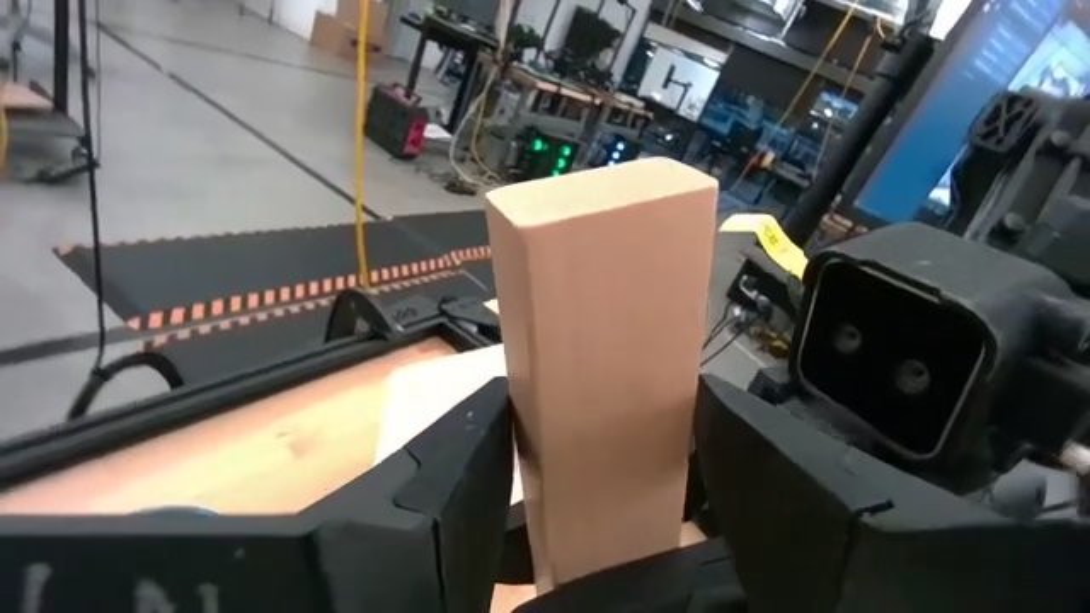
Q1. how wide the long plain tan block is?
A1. 32 millimetres

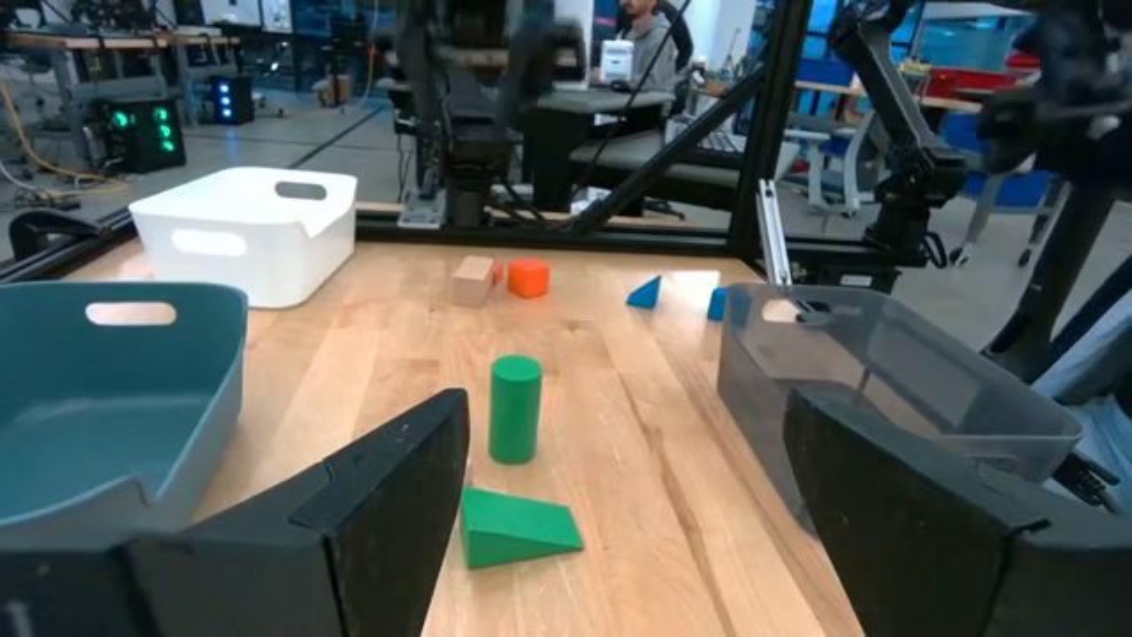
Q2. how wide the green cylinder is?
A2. 29 millimetres

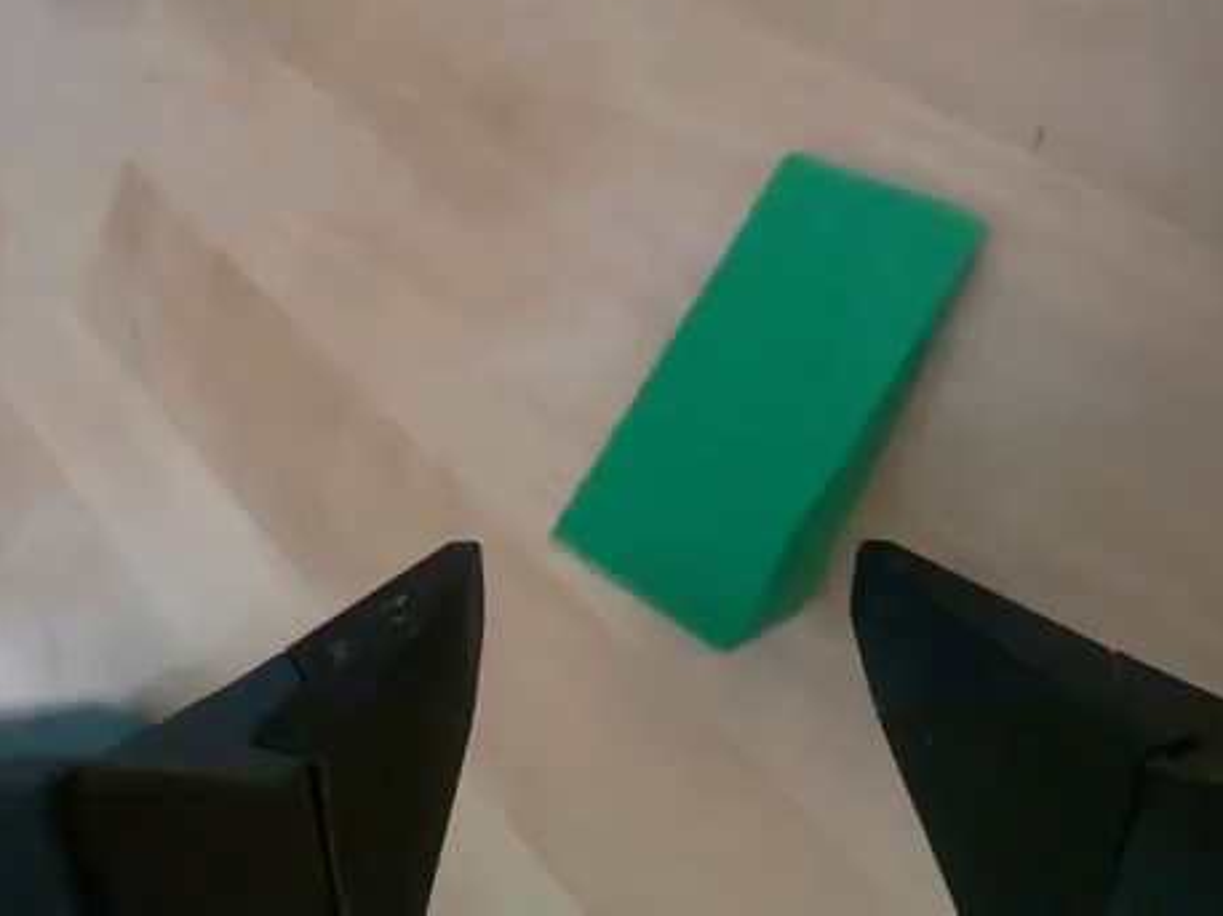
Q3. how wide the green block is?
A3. 32 millimetres

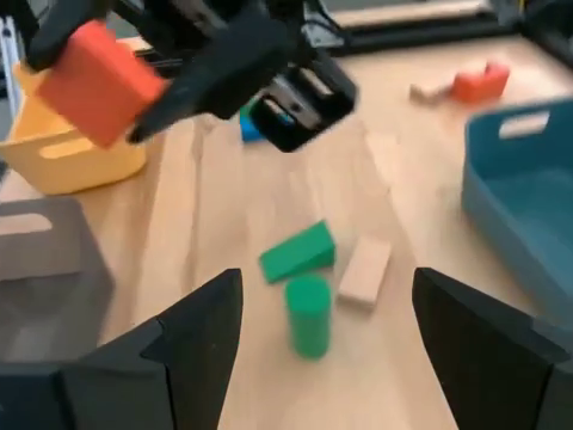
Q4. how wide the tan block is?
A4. 28 millimetres

